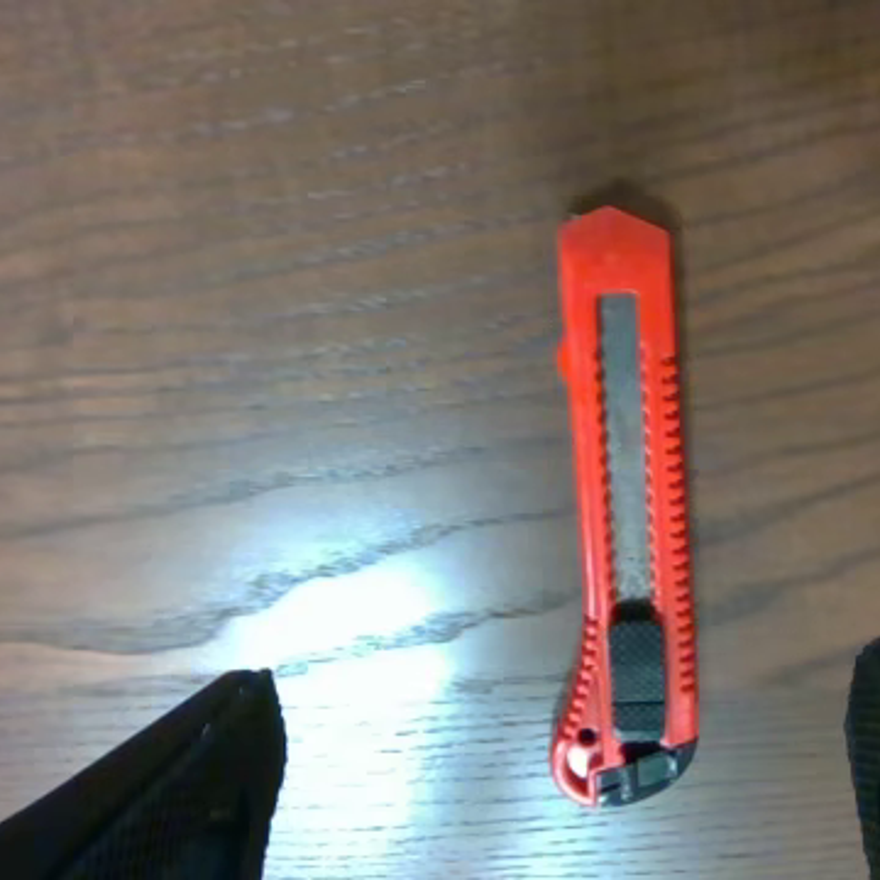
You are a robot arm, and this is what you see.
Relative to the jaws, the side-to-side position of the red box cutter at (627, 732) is 0.022 meters right.
